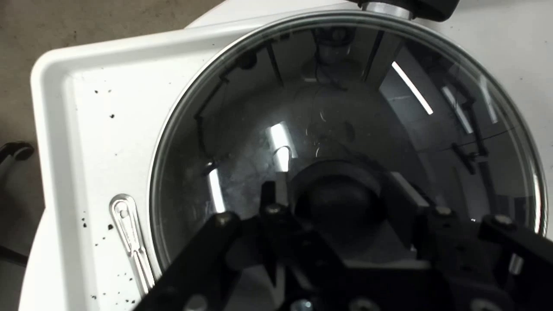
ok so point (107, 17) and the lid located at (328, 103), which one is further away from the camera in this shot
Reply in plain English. point (107, 17)
